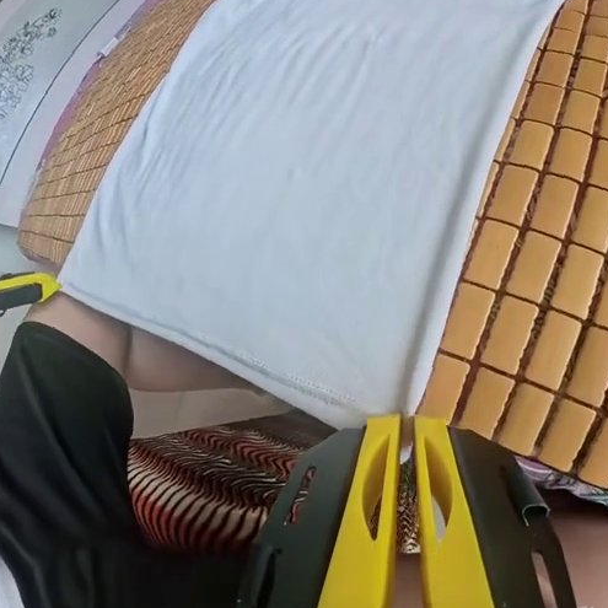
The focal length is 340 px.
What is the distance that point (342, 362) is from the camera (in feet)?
0.691

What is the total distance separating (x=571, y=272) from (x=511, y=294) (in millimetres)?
38

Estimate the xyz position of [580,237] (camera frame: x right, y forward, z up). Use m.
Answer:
(0.149, 0.157, 0.050)

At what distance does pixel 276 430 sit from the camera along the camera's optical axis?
0.526 m

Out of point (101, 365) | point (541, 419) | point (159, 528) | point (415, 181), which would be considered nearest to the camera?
point (541, 419)

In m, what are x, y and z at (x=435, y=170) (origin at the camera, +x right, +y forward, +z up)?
(0.077, 0.211, 0.090)

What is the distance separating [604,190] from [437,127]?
0.379 ft

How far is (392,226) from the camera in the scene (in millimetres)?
216

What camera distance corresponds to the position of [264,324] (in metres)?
0.250

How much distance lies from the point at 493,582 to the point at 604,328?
0.163 metres

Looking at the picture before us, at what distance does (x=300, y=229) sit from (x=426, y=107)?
0.125m

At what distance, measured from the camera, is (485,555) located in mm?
49

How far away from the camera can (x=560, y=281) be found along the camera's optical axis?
0.158 m

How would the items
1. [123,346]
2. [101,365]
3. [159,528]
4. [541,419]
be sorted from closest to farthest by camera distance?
[541,419], [159,528], [101,365], [123,346]

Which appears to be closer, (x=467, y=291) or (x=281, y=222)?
(x=467, y=291)

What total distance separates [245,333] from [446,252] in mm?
149

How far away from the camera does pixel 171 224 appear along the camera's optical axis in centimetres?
34.0

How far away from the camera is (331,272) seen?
0.231 meters

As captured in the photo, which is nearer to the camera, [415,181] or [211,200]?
[415,181]

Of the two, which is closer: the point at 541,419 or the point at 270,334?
the point at 541,419

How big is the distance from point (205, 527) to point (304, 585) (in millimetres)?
259

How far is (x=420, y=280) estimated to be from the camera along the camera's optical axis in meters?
0.198

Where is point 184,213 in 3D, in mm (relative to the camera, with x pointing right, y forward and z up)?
(-114, 332, 89)
